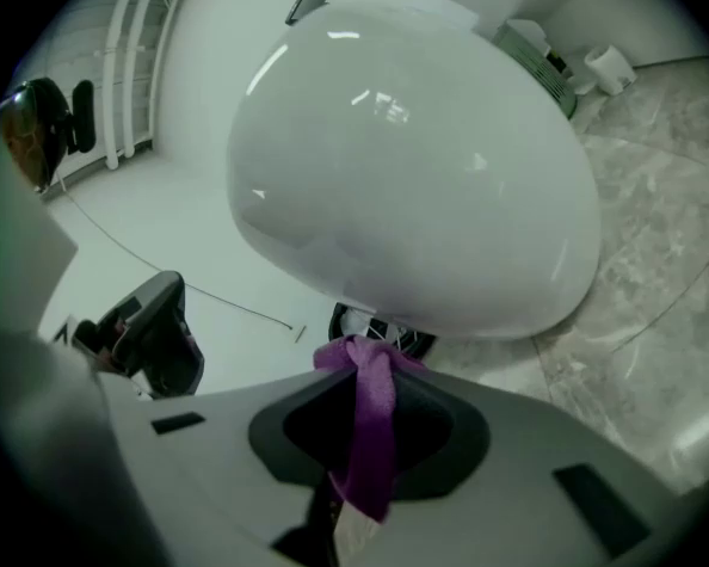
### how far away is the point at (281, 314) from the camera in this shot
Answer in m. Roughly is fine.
~0.73 meters

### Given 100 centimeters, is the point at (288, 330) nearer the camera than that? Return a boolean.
true

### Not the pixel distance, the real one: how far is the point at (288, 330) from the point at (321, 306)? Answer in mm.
~188 millimeters

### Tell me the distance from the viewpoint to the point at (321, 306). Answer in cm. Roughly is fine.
~82 centimeters

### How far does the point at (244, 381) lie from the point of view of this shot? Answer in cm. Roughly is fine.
~53 centimeters

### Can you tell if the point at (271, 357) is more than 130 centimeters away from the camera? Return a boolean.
false

